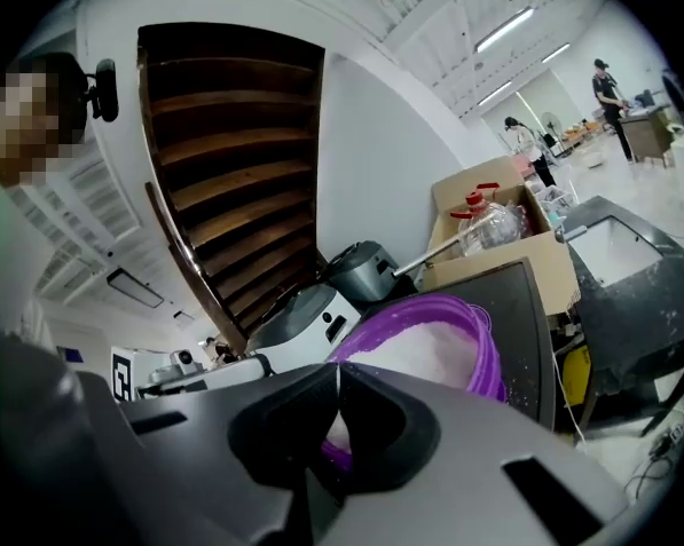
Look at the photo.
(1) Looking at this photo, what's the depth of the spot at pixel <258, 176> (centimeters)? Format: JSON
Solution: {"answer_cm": 111.6}
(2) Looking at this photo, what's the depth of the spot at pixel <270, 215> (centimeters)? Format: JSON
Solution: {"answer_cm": 140.1}
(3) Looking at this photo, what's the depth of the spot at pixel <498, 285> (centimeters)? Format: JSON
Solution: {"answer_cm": 30.5}
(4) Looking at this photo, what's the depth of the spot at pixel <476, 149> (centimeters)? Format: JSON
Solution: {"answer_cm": 86.1}
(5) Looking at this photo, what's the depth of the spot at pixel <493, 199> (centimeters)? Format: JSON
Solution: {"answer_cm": 49.5}
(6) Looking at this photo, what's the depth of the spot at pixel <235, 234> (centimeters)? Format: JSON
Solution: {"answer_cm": 122.1}
